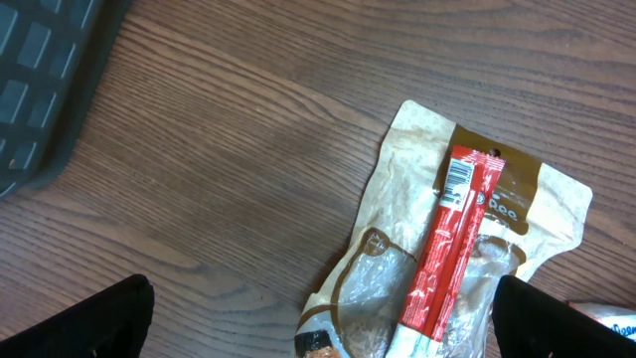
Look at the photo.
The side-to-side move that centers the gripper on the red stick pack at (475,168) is 10.4 centimetres to the right.
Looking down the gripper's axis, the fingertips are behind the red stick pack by 12.5 centimetres.
